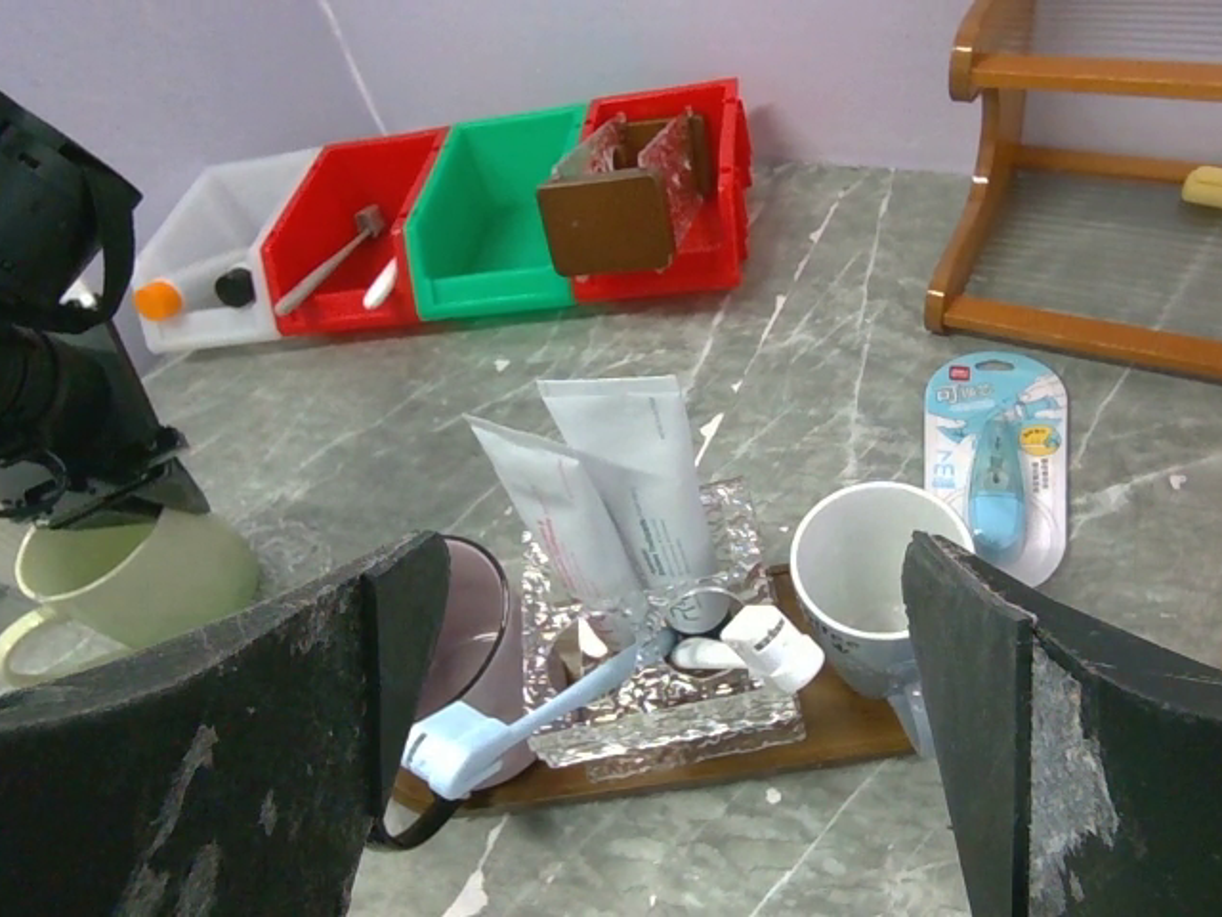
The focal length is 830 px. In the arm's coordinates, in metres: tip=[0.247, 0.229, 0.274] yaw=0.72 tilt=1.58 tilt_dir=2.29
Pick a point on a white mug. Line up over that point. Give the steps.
White mug: at (854, 533)
Spot straight below the gripper: (819, 903)
Offset right in the image ≈ 0.034 m
Offset up in the image ≈ 0.116 m
Image right, in the arm's axes = (cos(yaw), sin(yaw)) = (cos(0.72), sin(0.72)) = (0.752, 0.659)
Image up, in the arm's axes = (-sin(yaw), cos(yaw)) = (-0.659, 0.752)
Move = offset right * image right + offset up * image up = 0.034 * (0.752, 0.659) + 0.116 * (-0.659, 0.752) = (-0.051, 0.110) m
Target = tip + move = (0.247, 0.229) + (-0.051, 0.110) = (0.196, 0.339) m
Length of the move = sqrt((-0.051)^2 + 0.110^2) = 0.121 m
Already lined up (within 0.02 m)? 0.121 >= 0.02, so no
